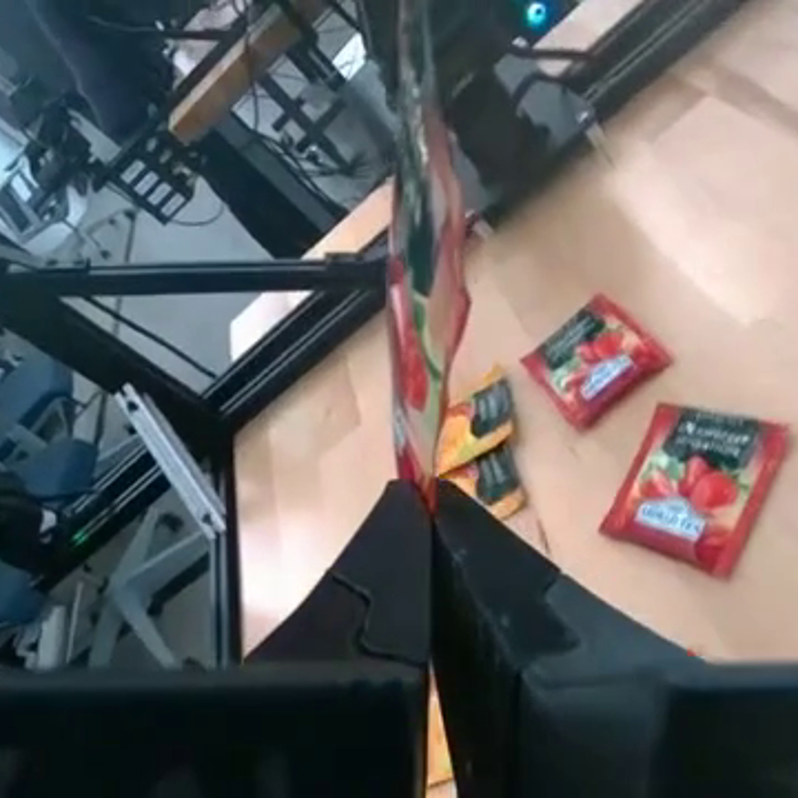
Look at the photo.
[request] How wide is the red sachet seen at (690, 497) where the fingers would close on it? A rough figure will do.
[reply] 63 mm
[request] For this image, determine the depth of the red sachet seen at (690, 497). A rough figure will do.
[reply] 335 mm
